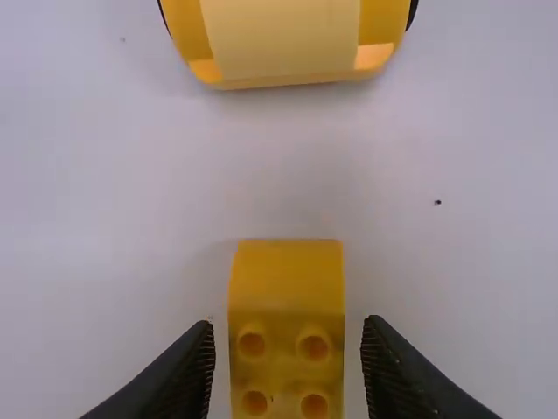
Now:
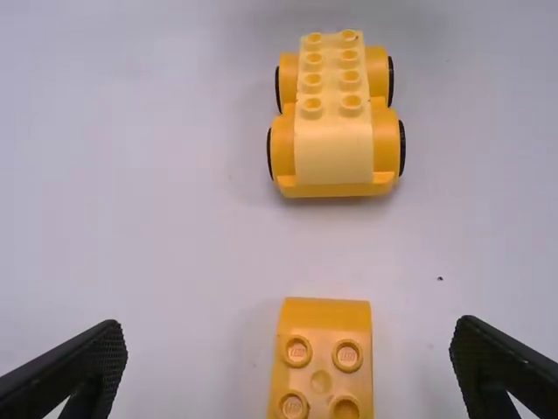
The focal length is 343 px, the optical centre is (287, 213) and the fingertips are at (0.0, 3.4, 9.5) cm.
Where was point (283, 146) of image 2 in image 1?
[185, 7]
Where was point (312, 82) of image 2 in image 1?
out of view
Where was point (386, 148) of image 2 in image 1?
[383, 4]
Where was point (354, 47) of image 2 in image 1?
out of view
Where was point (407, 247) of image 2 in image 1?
[399, 155]
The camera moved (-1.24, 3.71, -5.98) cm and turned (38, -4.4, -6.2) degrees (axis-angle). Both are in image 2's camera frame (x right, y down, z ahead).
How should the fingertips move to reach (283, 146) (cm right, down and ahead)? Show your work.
In image 1: (185, 7)
Lens distortion: small
Without the rotation = (185, 7) rotated by (-38, 4.4, 6.2) degrees = (234, 249)
Disparity in y = 249 − 146 = 103 px
Pixels from centre = 249 − 213 = 36 px
Depth = (focal length × move down − pixels from centre × move ahead) / disparity = (343 × 3.71 − 36 × (-5.98)) / 103 = (1272.53 − (-215.28)) / 103 = 1487.81 / 103 = 14.4 cm
Right of the camera = (x − centre x) × depth / focal length = (283 − 287) × 14.4 / 343 = -0.2 cm
Down from the camera = (y − centre y) × depth / focal length = (146 − 213) × 14.4 / 343 = -2.8 cm
Offset = (right, down, depth) − fingertips = (-0.2, -2.8, 14.4) − (0.0, 3.4, 9.5) = (-0.2, -6.2, 4.9) cm
Would the fingertips close on that exact spot? no
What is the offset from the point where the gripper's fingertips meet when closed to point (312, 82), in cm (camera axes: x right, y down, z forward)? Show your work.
In image 1: out of view, so can't triangulate
Depth by eye ≈ 15.4 cm
Right of the camera = (x − centre x) × depth / focal length = (312 − 287) × 15.4 / 343 = 1.1 cm
Down from the camera = (y − centre y) × depth / focal length = (82 − 213) × 15.4 / 343 = -5.9 cm
Offset = (right, down, depth) − fingertips = (1.1, -5.9, 15.4) − (0.0, 3.4, 9.5) = (1.1, -9.3, 5.9) cm
Would the fingertips close on that exact spot? no
